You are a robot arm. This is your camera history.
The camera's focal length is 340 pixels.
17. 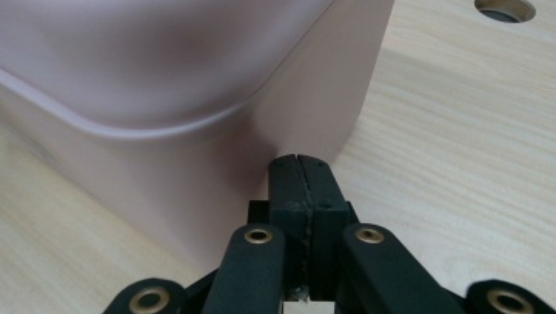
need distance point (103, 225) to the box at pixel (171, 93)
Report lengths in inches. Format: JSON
{"answer_in": 5.9}
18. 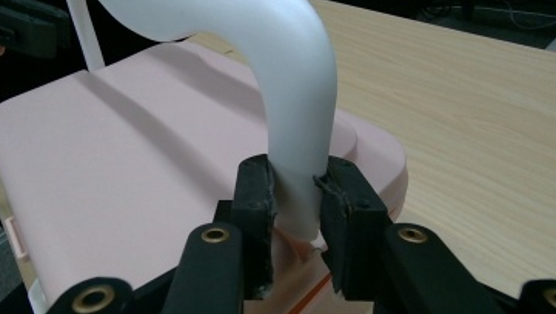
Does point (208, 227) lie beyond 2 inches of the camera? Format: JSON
{"answer": true}
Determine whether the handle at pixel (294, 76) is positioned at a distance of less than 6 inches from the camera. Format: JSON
{"answer": true}
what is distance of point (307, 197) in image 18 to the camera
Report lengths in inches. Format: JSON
{"answer_in": 3.7}
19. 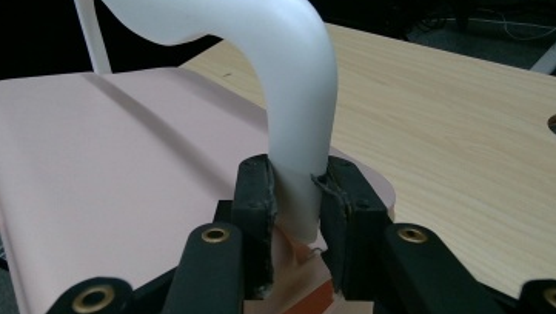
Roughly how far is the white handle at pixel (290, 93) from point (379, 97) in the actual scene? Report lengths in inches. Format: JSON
{"answer_in": 15.7}
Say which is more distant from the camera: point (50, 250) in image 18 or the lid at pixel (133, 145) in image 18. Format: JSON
{"answer": "lid at pixel (133, 145) in image 18"}
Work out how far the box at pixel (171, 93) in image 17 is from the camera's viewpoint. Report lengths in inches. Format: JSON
{"answer_in": 2.7}
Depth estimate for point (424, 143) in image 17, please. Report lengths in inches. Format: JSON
{"answer_in": 8.6}
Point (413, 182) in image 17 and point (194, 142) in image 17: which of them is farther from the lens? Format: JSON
{"answer": "point (413, 182) in image 17"}
